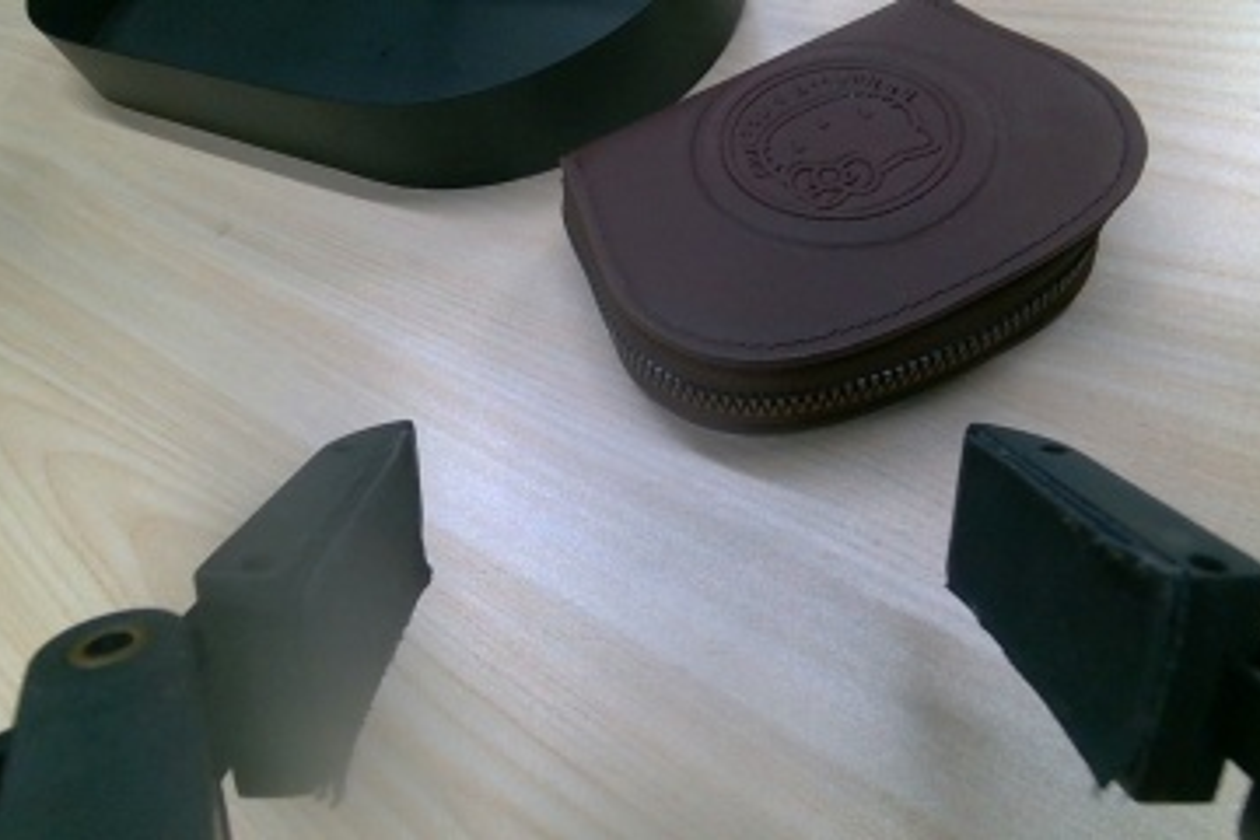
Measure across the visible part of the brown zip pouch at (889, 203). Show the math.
Real span ≈ 10.7 cm
Endpoints: (612, 332), (1121, 97)
Span in pixels = √((1121 - 612)² + (332 - 97)²) = 561 px
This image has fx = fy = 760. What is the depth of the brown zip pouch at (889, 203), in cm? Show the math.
Distance from the camera = focal length × real span / span in pixels = 760 × 10.7 / 561 = 14.5 cm
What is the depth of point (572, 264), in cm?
19.2
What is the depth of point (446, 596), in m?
0.153
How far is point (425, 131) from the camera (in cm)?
20.0
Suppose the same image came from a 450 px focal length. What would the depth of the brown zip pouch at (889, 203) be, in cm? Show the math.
Distance from the camera = focal length × real span / span in pixels = 450 × 10.7 / 561 = 8.6 cm
